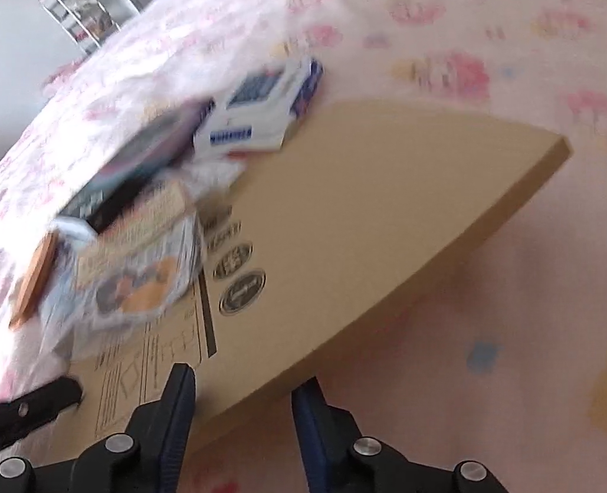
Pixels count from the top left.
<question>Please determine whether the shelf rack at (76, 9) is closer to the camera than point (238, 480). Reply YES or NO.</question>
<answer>NO.</answer>
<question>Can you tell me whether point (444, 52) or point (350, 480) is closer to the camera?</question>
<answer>Point (350, 480).</answer>
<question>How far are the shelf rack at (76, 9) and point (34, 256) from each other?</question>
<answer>268.9 cm.</answer>
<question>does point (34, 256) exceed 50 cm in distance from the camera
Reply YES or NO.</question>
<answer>NO.</answer>
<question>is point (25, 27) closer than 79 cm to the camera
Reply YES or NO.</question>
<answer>NO.</answer>
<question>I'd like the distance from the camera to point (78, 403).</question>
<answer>15.1 cm.</answer>
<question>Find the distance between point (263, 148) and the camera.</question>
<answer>22.8 cm.</answer>
